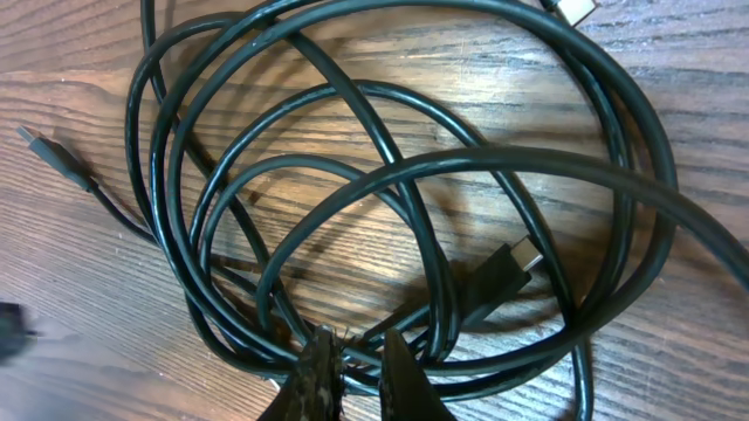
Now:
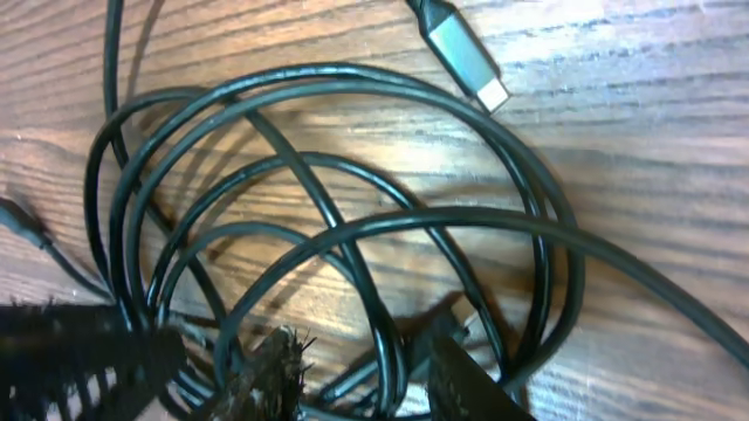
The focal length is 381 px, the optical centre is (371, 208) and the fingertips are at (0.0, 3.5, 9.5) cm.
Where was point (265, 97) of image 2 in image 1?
[312, 13]
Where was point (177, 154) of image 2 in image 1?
[216, 86]
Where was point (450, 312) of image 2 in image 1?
[510, 257]
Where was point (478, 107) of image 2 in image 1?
[559, 18]
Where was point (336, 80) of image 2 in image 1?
out of view
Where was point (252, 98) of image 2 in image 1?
[296, 17]
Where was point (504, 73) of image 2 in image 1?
out of view
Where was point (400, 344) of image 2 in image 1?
[455, 291]
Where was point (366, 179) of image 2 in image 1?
[422, 110]
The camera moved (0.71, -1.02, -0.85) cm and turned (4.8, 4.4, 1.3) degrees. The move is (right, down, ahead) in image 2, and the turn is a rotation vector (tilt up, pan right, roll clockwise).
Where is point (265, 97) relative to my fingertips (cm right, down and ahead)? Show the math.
Same point in image 1: (312, 13)
Lens distortion: small
With the camera's turn undone = (312, 13) rotated by (-4.8, -4.4, -1.3) degrees = (280, 51)
Disparity in y = 51 − 97 = -46 px
Pixels from centre = 51 − 208 = -157 px
Depth = (focal length × move down − pixels from centre × move ahead) / disparity = (381 × (-1.02) − (-157) × (-0.85)) / (-46) = (-388.62 − 133.45) / (-46) = -522.07 / (-46) = 11.3 cm
Right of the camera = (x − centre x) × depth / focal length = (265 − 371) × 11.3 / 381 = -3.1 cm
Down from the camera = (y − centre y) × depth / focal length = (97 − 208) × 11.3 / 381 = -3.3 cm
From the fingertips = (right, down, depth) − fingertips = (-3.1, -3.3, 11.3) − (0.0, 3.5, 9.5) = (-3.1, -6.8, 1.8) cm
If I closed now, would that point be between the fingertips? no
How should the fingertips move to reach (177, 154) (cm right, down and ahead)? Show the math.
Same point in image 1: (216, 86)
Lens distortion: small
With the camera's turn undone = (216, 86) rotated by (-4.8, -4.4, -1.3) degrees = (182, 121)
Disparity in y = 121 − 154 = -33 px
Pixels from centre = 121 − 208 = -87 px
Depth = (focal length × move down − pixels from centre × move ahead) / disparity = (381 × (-1.02) − (-87) × (-0.85)) / (-33) = (-388.62 − 73.95) / (-33) = -462.57 / (-33) = 14.0 cm
Right of the camera = (x − centre x) × depth / focal length = (177 − 371) × 14.0 / 381 = -7.1 cm
Down from the camera = (y − centre y) × depth / focal length = (154 − 208) × 14.0 / 381 = -2.0 cm
From the fingertips = (right, down, depth) − fingertips = (-7.1, -2.0, 14.0) − (0.0, 3.5, 9.5) = (-7.1, -5.5, 4.5) cm
If I closed now, would that point be between the fingertips? no
